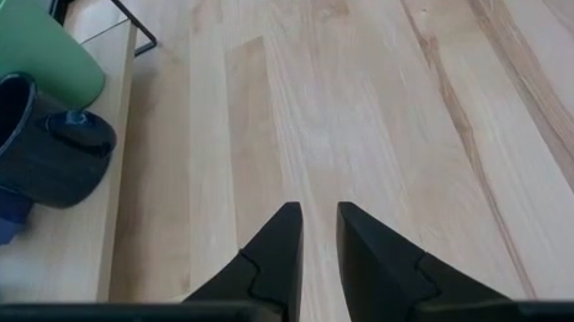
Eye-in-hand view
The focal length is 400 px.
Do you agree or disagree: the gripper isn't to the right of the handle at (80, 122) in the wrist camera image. disagree
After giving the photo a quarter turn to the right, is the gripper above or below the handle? below
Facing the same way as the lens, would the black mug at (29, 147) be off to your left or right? left
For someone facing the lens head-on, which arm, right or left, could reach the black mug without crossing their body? right
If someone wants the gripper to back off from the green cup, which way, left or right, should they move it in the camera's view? right
